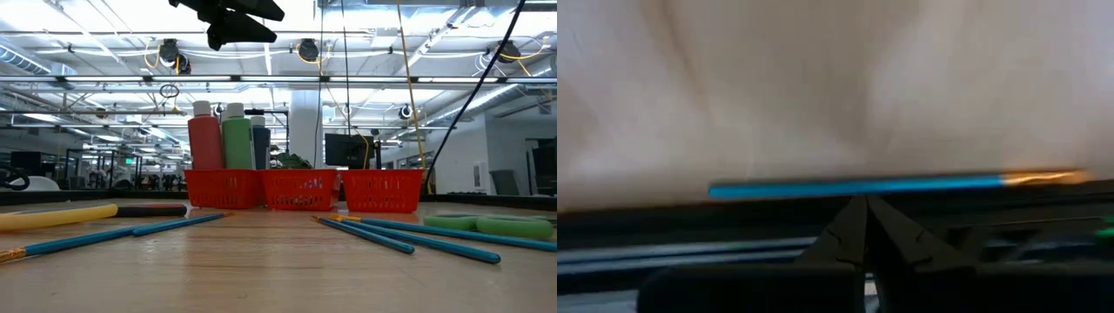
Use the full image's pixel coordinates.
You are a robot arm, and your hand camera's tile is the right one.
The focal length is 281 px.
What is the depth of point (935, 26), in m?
0.08
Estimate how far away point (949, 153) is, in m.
0.13
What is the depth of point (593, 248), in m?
0.12
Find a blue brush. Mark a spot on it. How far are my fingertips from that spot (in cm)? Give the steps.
Where the fingertips would meet: at (864, 206), depth ≈ 10.9 cm
Blue brush: at (852, 186), depth ≈ 13.6 cm
Forward = object depth - fingertip depth = 13.6 - 10.9 = 2.7 cm
Right of the fingertips ≈ -0.3 cm
Down from the fingertips ≈ -0.5 cm
Distance = sqrt(forward^2 + right^2 + down^2) = sqrt(2.7^2 + (-0.3)^2 + (-0.5)^2) = 2.8 cm
